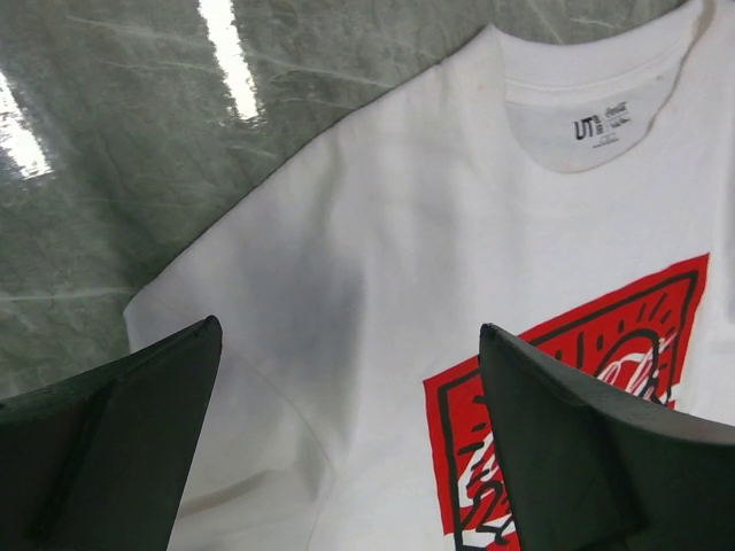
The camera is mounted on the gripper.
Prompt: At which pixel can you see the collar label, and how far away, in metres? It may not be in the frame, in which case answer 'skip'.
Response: (597, 125), 0.249 m

